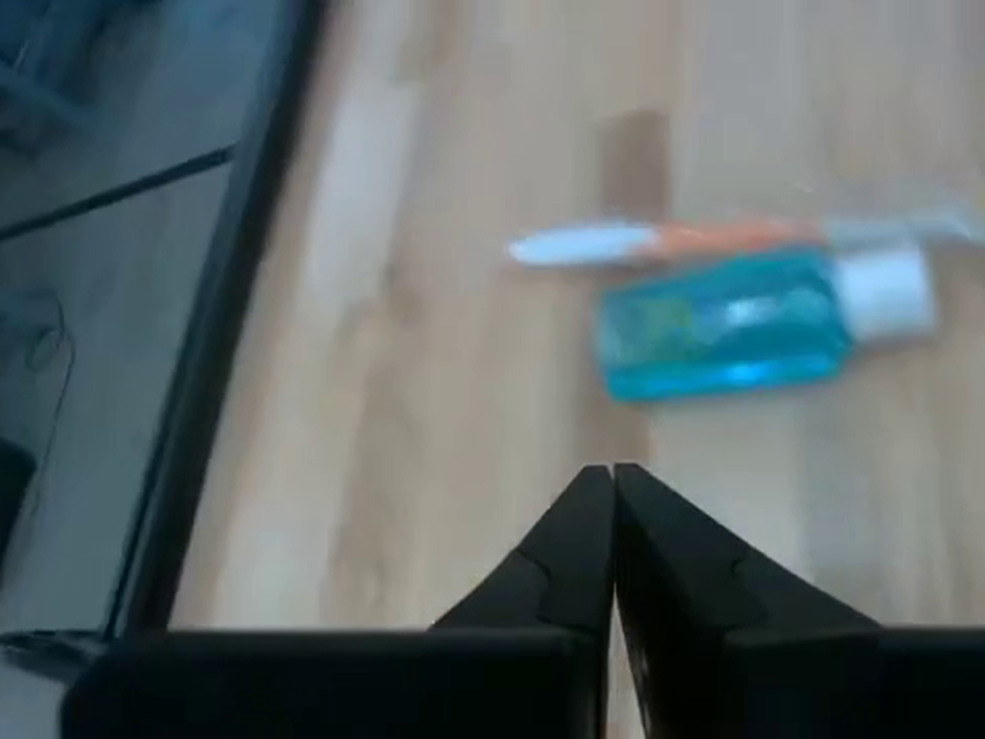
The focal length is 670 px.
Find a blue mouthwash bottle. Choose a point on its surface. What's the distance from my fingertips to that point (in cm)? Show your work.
Where the fingertips would meet: pixel (616, 491), depth ≈ 11.0 cm
Blue mouthwash bottle: pixel (753, 324), depth ≈ 18.2 cm
Forward = object depth − fingertip depth = 18.2 − 11.0 = 7.2 cm
Right of the fingertips ≈ 4.4 cm
Down from the fingertips ≈ -3.3 cm
Straight-line distance = √(forward² + right² + down²) = √(7.2² + 4.4² + (-3.3)²) = 9.1 cm
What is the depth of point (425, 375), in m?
0.264
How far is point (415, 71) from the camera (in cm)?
33.1
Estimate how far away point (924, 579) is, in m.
0.158
